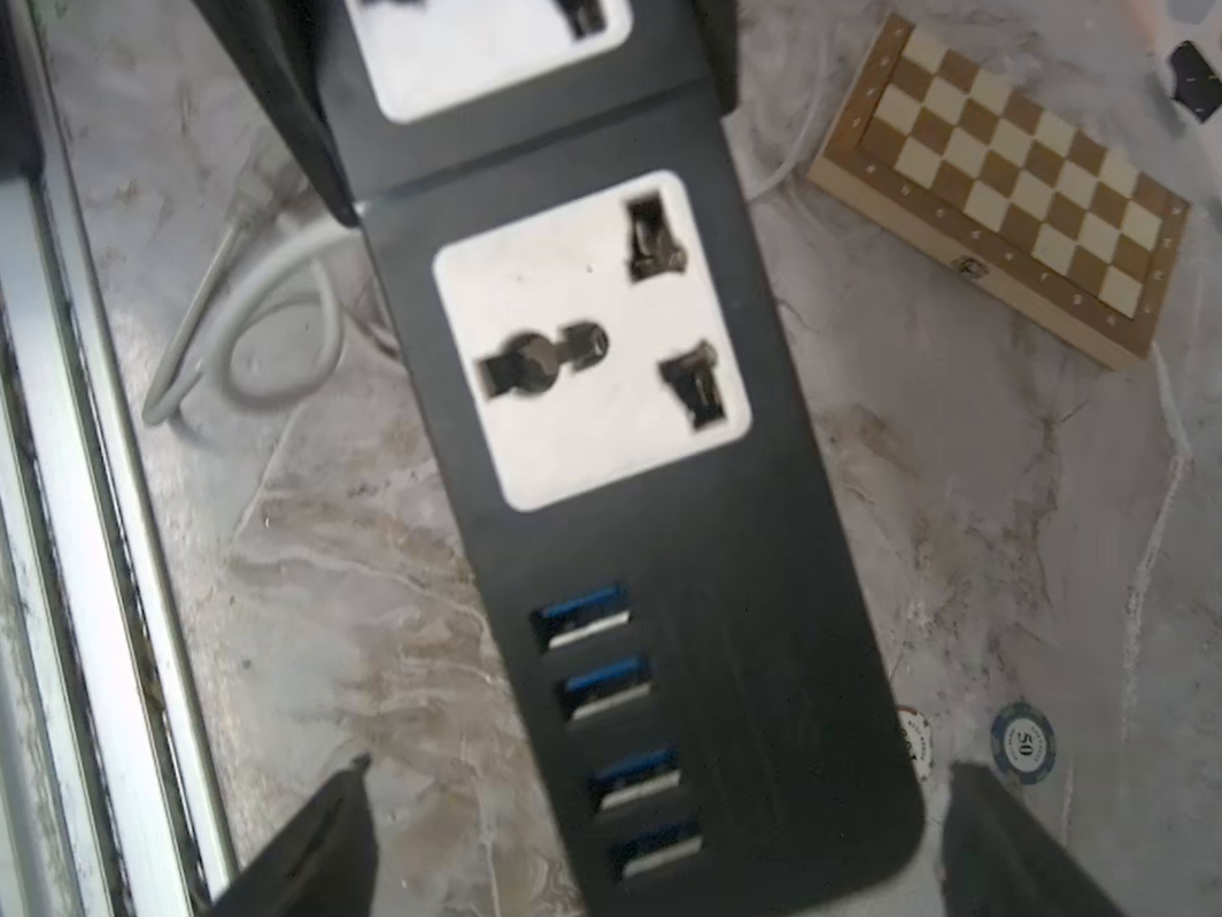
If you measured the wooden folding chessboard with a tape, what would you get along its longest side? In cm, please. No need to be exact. 24 cm
